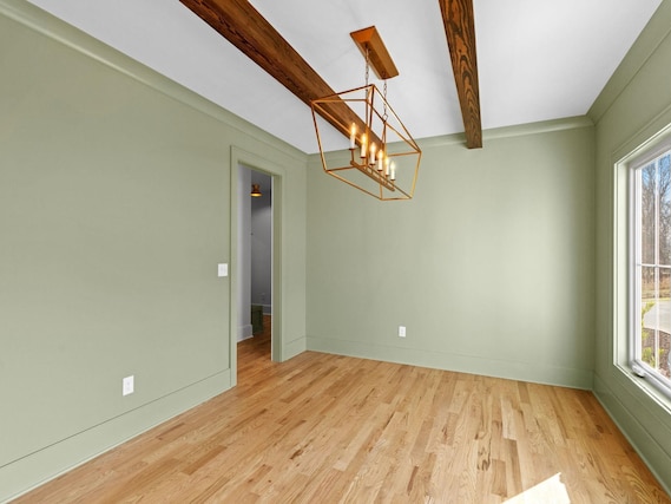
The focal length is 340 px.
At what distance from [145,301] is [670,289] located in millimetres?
3385

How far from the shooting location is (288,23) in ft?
6.20

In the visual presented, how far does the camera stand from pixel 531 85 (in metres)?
2.65

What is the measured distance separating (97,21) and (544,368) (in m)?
4.46

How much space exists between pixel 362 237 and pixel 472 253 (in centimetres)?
127

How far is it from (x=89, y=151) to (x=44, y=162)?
0.27 metres

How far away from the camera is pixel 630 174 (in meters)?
2.63

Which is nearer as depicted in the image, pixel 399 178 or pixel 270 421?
pixel 270 421

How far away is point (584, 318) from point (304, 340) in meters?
3.07

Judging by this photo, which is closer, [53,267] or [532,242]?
[53,267]

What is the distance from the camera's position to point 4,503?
1.70 meters

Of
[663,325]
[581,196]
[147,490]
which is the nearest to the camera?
[147,490]

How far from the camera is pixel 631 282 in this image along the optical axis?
8.58ft

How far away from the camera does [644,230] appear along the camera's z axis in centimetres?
248

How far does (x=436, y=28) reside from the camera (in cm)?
192

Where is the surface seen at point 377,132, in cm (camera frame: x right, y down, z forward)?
(48, -135, 386)

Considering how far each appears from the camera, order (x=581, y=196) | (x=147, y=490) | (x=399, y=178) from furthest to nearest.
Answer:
(x=399, y=178)
(x=581, y=196)
(x=147, y=490)

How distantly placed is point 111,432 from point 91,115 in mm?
2043

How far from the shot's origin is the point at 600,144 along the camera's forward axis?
3038mm

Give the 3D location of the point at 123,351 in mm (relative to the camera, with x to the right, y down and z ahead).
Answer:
(-1442, 672, 2279)

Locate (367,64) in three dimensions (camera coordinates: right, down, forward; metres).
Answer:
(0.19, -1.16, 2.10)

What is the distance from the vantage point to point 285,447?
2.25 m
